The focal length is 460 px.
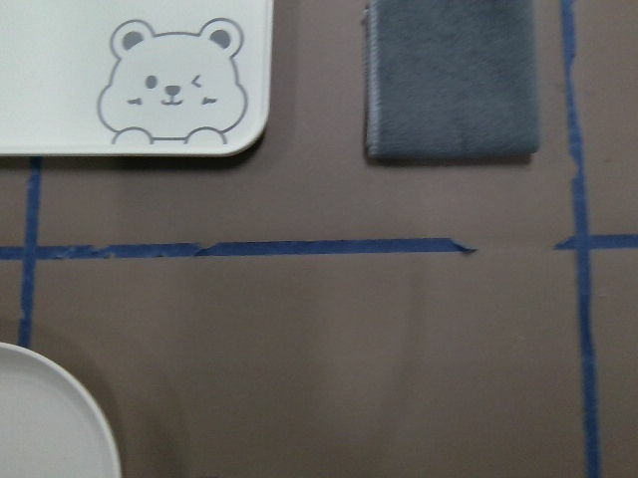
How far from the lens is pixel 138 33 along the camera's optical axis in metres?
0.35

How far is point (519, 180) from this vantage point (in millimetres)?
326

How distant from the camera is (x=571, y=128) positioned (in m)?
0.33

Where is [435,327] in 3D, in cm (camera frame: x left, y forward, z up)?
(-7.9, 31.8, -6.2)

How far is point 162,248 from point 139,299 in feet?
0.13

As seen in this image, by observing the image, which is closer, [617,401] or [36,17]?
[617,401]

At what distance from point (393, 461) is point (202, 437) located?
0.13 metres

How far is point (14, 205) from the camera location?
0.34 meters

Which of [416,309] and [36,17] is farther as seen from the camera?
[36,17]

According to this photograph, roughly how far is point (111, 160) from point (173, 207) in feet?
0.20

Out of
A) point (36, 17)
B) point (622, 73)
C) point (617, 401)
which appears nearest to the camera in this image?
point (617, 401)

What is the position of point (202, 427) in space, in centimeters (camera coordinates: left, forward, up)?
(8.1, 31.9, -13.2)

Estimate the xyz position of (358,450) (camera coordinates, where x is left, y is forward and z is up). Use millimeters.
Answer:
(-26, 312, -145)

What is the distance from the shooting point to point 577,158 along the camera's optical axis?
1.067ft

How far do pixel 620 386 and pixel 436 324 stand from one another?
128 mm

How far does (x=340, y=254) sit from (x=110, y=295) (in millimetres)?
168

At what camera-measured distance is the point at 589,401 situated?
30.7 cm

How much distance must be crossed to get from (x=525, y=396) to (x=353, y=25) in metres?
0.29

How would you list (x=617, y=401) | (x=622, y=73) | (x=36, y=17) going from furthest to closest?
1. (x=36, y=17)
2. (x=622, y=73)
3. (x=617, y=401)

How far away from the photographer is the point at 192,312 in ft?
1.08

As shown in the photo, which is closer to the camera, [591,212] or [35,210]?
[591,212]

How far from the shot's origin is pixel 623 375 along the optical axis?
30.8 centimetres

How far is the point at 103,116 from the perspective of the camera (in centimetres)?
34.6
